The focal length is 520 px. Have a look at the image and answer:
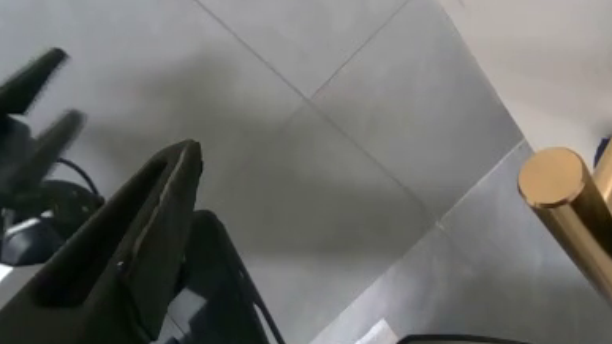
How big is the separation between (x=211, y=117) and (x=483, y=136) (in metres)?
0.429

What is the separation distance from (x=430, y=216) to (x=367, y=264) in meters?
0.138

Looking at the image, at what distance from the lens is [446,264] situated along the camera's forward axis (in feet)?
2.833

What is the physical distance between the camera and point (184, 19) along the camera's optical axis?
559 millimetres

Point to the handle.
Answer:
(601, 226)

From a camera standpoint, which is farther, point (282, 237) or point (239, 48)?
point (282, 237)

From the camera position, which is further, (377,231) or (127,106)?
(377,231)

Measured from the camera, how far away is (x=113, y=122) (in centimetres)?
60.3

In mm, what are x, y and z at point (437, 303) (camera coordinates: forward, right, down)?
(848, 220, 220)

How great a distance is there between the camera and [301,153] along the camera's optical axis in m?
0.709

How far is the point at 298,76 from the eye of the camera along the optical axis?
0.639 m

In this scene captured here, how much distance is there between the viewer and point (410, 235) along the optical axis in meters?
0.895

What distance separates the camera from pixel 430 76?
27.61 inches

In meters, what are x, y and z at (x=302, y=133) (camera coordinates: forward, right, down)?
(0.691, -0.002, -0.052)

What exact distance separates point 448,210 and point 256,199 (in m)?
0.354

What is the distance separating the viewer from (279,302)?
87.4 centimetres

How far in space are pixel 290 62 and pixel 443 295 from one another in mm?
475

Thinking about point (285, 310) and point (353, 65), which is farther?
point (285, 310)
